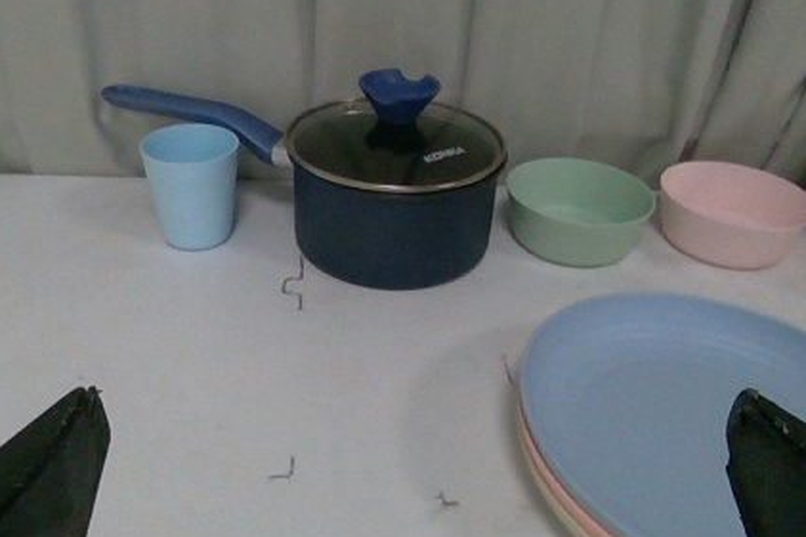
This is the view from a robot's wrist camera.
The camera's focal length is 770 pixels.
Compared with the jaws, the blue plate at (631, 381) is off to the right.
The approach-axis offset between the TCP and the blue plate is twenty-nine centimetres.
